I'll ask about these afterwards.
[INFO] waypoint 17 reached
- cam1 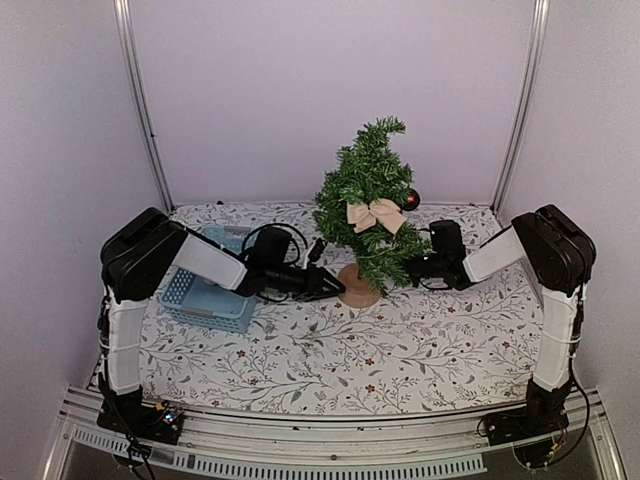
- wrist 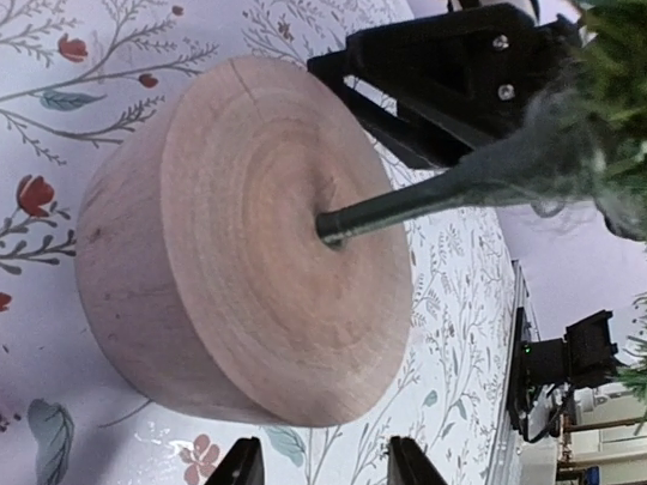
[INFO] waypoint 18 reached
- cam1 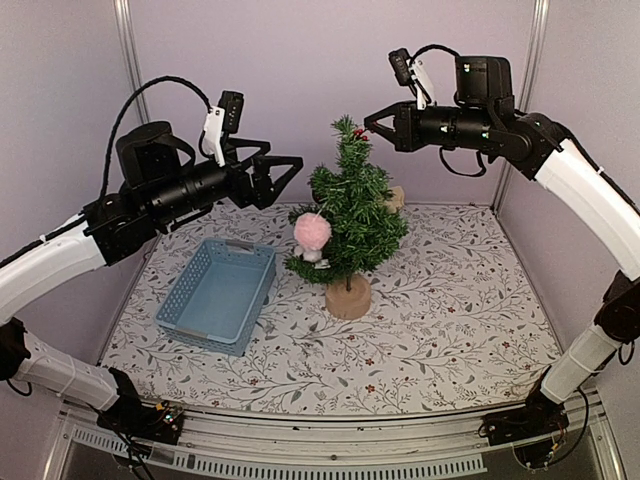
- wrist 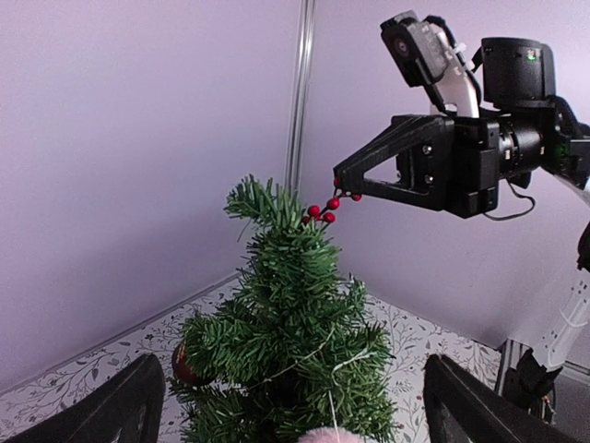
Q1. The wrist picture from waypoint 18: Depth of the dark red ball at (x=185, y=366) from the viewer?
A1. Around 9.5 in.

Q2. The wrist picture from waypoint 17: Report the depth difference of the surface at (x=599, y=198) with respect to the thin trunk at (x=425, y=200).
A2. Depth difference is -1.0 in.

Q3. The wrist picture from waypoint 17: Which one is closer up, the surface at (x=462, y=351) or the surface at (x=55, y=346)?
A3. The surface at (x=55, y=346) is in front.

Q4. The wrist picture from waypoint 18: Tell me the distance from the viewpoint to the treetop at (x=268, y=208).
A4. Maybe 8.2 in.

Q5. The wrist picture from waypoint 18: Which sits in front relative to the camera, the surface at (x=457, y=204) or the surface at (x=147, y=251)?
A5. The nearer one is the surface at (x=457, y=204).

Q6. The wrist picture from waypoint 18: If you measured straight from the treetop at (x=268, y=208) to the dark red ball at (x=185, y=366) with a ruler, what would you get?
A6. ~6.3 in

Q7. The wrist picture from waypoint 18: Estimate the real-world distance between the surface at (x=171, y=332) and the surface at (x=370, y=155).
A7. About 23.9 in.

